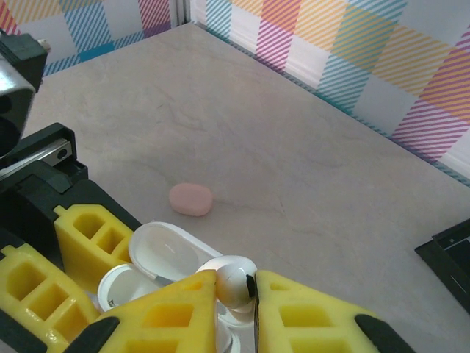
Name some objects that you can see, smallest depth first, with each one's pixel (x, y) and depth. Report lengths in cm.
1. black plastic object: [23, 51]; 8.8 cm
2. black plastic object: [447, 254]; 35.0 cm
3. pink soap bar: [186, 198]; 39.4 cm

